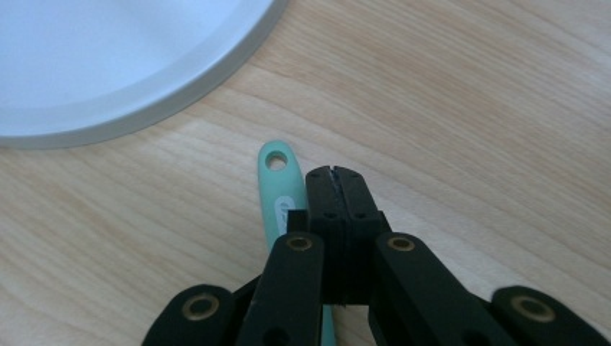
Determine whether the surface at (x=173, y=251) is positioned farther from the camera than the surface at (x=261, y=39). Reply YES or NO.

NO

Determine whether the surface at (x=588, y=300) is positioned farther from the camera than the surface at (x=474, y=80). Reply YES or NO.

NO

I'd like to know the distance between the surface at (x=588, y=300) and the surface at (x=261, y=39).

156 mm

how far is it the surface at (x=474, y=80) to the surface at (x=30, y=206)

Around 183 mm.

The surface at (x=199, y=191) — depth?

120 mm, roughly.

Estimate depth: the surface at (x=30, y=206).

Approximately 119 mm.

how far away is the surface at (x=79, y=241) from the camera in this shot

Close to 115 mm.

